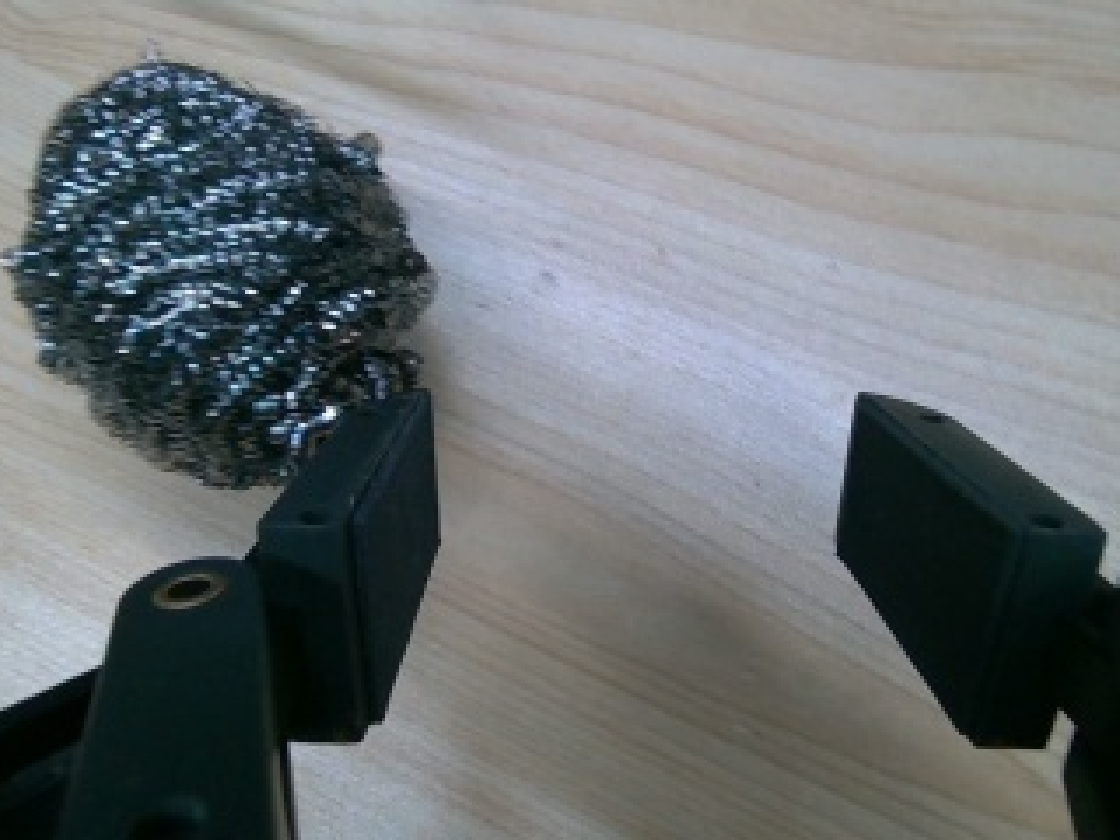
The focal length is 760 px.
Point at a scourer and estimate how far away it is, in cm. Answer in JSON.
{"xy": [218, 267], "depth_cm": 9.5}
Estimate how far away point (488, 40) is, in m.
0.16
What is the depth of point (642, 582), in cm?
13.0
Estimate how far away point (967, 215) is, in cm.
15.0
